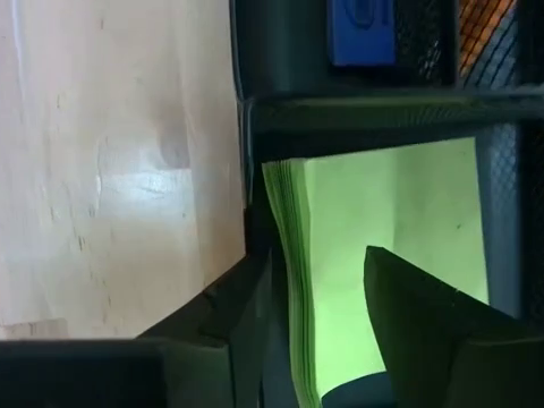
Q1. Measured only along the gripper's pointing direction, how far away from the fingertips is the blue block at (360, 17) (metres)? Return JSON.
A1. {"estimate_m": 0.029}

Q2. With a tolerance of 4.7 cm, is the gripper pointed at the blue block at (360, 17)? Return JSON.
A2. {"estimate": false}

